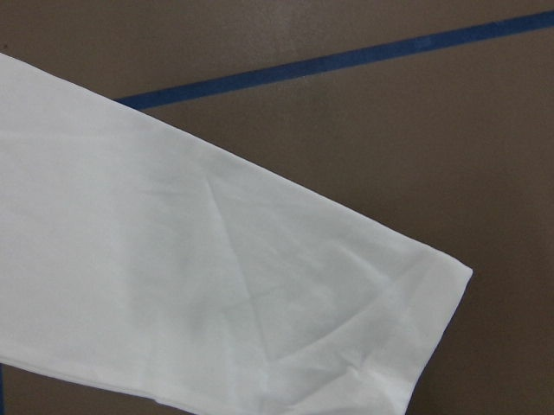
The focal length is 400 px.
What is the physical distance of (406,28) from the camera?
241mm

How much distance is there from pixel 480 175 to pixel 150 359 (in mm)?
213

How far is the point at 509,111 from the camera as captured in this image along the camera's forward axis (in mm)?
230

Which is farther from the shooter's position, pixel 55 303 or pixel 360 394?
pixel 55 303

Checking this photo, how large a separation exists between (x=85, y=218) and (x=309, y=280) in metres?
0.137

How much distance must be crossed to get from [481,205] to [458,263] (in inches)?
1.45

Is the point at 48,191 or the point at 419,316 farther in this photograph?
the point at 48,191

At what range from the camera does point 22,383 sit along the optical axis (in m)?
0.230

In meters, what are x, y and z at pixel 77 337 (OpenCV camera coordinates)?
(-0.115, 0.075, 0.228)

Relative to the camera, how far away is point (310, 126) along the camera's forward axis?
237 millimetres

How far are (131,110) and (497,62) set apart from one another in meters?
0.220

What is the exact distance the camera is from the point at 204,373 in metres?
0.221

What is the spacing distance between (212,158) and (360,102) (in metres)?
0.094

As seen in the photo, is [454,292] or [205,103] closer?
[454,292]

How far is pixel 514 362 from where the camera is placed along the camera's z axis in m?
0.212

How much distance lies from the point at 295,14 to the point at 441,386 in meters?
0.231

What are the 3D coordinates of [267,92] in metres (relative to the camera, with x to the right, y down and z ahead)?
(-0.006, -0.069, 0.242)

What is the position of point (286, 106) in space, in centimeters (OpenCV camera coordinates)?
(0.5, -6.0, 24.0)

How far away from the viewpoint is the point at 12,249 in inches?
9.40

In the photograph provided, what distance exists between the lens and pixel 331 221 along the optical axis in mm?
223

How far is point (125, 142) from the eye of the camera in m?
0.241
